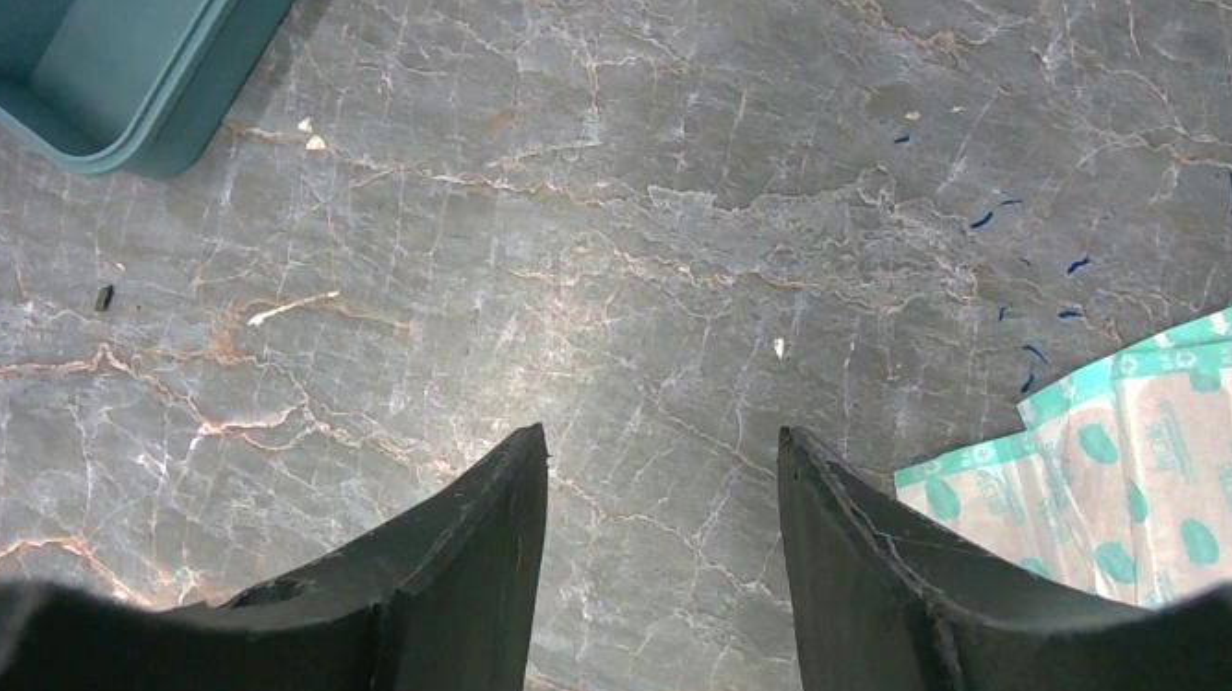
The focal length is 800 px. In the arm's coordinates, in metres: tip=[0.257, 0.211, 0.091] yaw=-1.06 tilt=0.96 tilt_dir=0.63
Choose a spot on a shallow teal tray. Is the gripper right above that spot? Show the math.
Shallow teal tray: at (94, 13)
Where the gripper would land: (712, 426)
Error right in the image ≈ -0.212 m
Error up in the image ≈ 0.141 m
Image right, in the arm's axes = (cos(yaw), sin(yaw)) = (cos(-1.06), sin(-1.06)) = (0.489, -0.872)
Image up, in the arm's axes = (-sin(yaw), cos(yaw)) = (0.872, 0.489)
Move = error right * image right + error up * image up = -0.212 * (0.489, -0.872) + 0.141 * (0.872, 0.489) = (0.019, 0.254) m
Target = tip + move = (0.257, 0.211) + (0.019, 0.254) = (0.276, 0.465) m
Length of the move = sqrt(0.019^2 + 0.254^2) = 0.255 m
Lined up (within 0.02 m)? 0.255 >= 0.02, so no
